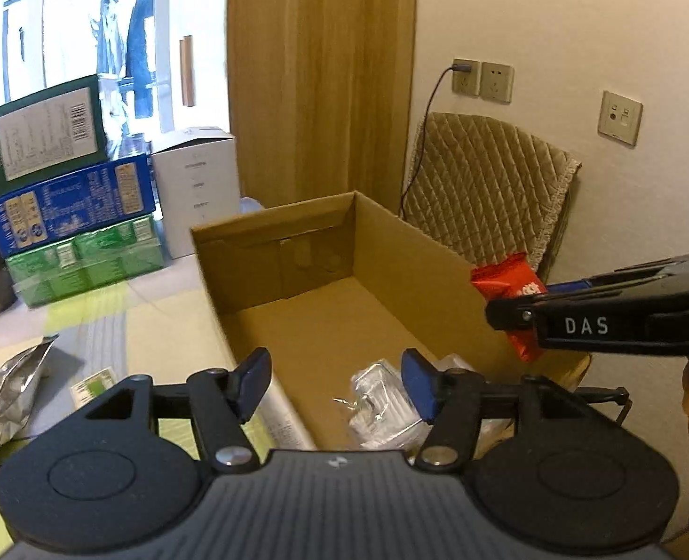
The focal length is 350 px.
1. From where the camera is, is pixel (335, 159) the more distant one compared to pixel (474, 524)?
Yes
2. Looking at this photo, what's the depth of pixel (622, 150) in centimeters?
46.4 centimetres, roughly.
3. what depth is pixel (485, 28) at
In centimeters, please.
59.5 centimetres.
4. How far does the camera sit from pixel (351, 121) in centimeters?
I'd say 80.1 centimetres.
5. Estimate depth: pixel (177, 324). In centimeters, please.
Maybe 41.2 centimetres.
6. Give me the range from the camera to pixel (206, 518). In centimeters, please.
The camera is 4.3 centimetres from pixel (206, 518).
